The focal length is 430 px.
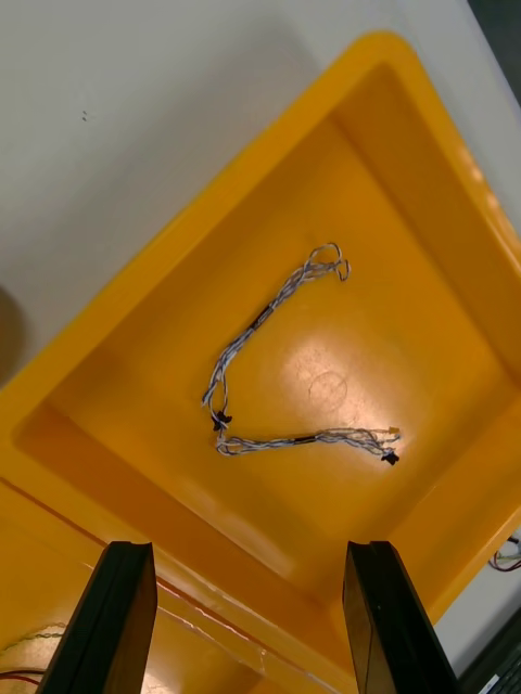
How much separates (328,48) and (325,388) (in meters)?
0.233

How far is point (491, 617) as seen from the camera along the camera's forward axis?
0.460m

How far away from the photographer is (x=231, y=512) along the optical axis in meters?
0.324

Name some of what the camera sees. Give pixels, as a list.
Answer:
- twisted cable (257, 322)

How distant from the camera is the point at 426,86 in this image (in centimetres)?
23.2

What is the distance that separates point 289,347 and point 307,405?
0.048m

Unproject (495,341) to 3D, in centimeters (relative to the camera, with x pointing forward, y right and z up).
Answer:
(36.3, 20.8, 0.5)

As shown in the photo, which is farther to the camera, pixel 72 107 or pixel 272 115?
pixel 272 115

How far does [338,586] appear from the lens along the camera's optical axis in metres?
0.374

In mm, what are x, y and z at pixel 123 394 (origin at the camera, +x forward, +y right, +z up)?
(282, -84, -31)

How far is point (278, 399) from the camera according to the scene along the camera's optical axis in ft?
1.038

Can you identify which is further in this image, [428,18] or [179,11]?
[428,18]

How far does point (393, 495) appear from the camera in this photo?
1.219ft

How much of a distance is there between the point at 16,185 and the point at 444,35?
0.306 m

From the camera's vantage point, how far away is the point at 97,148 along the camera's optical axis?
9.78 inches

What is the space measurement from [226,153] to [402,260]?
0.153m

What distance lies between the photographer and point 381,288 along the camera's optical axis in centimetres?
32.5

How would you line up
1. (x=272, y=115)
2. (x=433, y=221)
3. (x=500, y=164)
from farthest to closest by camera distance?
(x=500, y=164) > (x=433, y=221) > (x=272, y=115)
